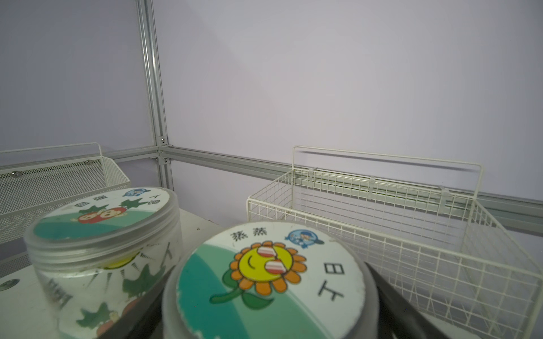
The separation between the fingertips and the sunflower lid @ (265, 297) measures 3.6 cm.
